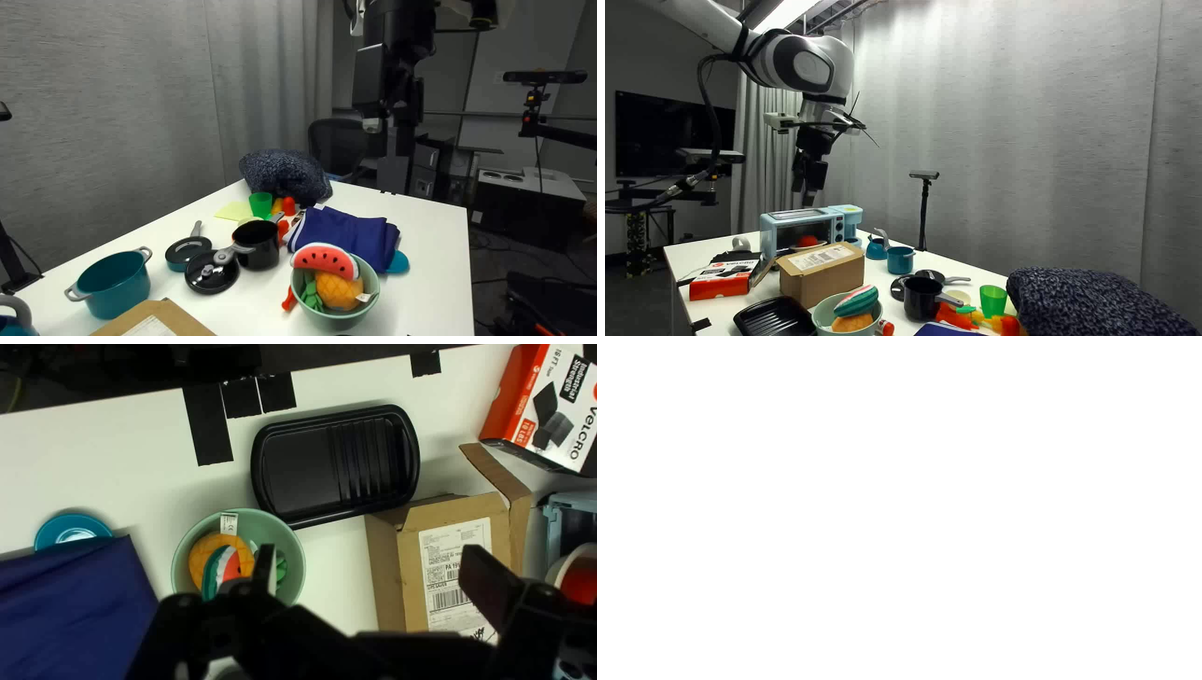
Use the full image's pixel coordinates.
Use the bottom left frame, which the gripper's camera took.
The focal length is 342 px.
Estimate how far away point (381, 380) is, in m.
0.52
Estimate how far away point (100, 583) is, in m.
0.46
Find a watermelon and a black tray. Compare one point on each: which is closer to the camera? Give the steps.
Watermelon: pixel (219, 573), depth ≈ 38.6 cm
Black tray: pixel (299, 474), depth ≈ 50.6 cm
Comparison: 38.6 < 50.6
Closer to the camera: watermelon
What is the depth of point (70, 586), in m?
0.45
